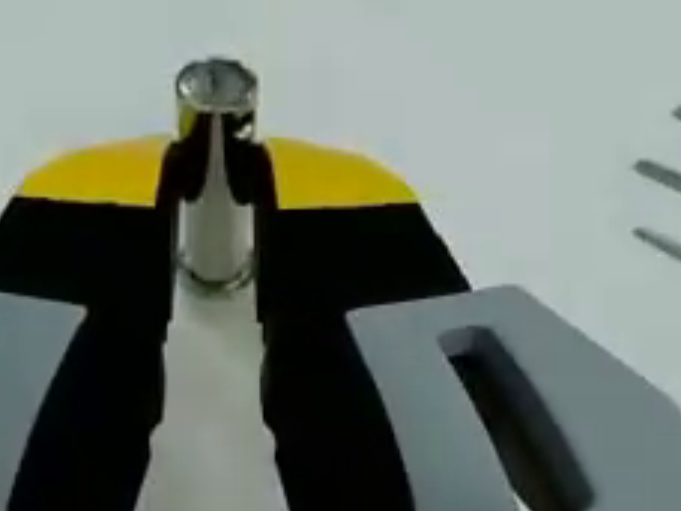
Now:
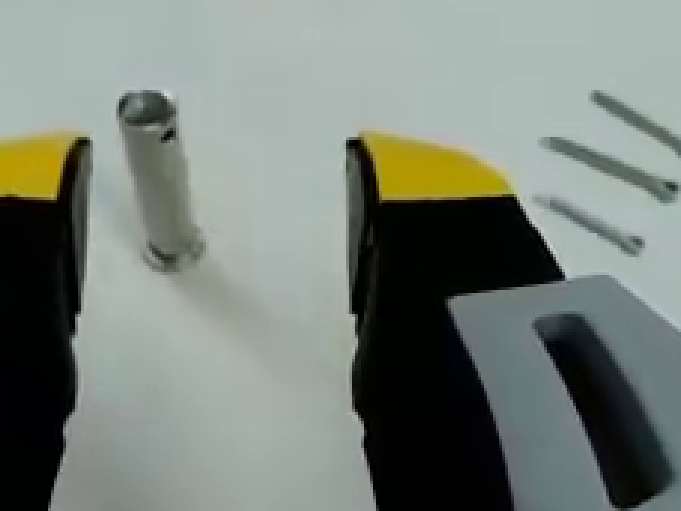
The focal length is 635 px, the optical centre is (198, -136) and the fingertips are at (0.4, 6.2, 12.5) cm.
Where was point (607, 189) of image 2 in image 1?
out of view
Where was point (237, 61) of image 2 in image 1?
[282, 60]
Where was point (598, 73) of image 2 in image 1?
[675, 86]
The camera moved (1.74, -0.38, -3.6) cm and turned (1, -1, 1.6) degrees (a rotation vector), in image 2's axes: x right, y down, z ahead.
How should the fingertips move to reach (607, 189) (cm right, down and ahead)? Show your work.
Match in image 1: out of view, so can't triangulate
Estimated depth ~ 15.1 cm
Right of the camera ~ 13.0 cm
Down from the camera ~ 10.3 cm
From the fingertips = (right, down, depth) - fingertips = (13.0, 10.3, 15.1) - (0.4, 6.2, 12.5) = (12.6, 4.1, 2.6) cm
If I closed now, would that point be between the fingertips? no
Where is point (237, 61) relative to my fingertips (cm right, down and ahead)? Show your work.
Match in image 1: (282, 60)
Lens distortion: small
Without the rotation = (282, 60) rotated by (-1, 1, -1.6) degrees = (299, 70)
Parallax in x = 299 - 237 = 62 px
Pixels from centre = 299 - 198 = 101 px
Depth = (focal length * move right - pixels from centre * move ahead) / parallax = (635 * 1.74 - 101 * (-3.6)) / 62 = (1104.9 - (-363.6)) / 62 = 1468.5 / 62 = 23.7 cm
Right of the camera ~ 1.5 cm
Down from the camera ~ 7.6 cm
From the fingertips = (right, down, depth) - fingertips = (1.5, 7.6, 23.7) - (0.4, 6.2, 12.5) = (1.1, 1.4, 11.2) cm
If I closed now, would that point be between the fingertips? no
